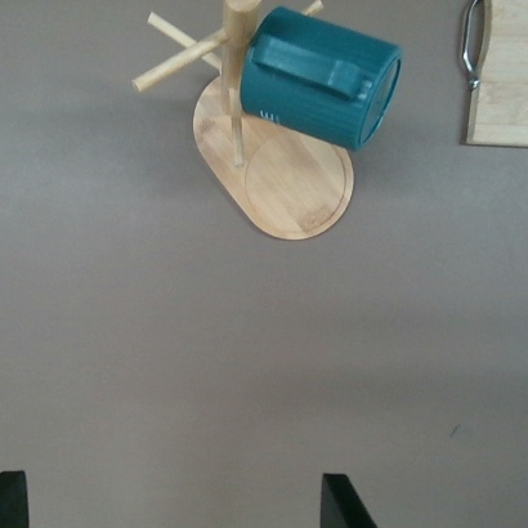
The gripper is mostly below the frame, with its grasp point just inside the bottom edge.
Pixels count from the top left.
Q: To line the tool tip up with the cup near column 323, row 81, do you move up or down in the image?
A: Up.
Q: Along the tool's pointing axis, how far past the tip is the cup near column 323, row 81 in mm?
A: Around 189 millimeters.
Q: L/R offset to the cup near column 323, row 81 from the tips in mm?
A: 90 millimeters to the right.
